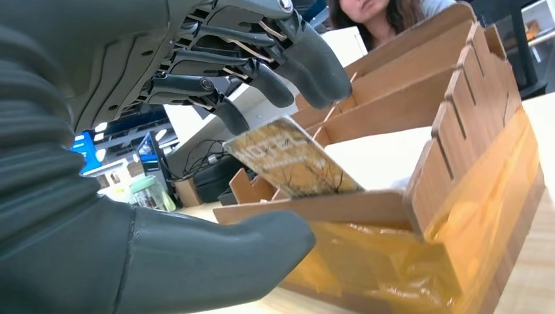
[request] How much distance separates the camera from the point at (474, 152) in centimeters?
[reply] 12.4cm.
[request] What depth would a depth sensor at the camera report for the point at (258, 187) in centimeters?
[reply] 27.0cm.
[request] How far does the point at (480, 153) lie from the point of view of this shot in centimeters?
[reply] 12.7cm.
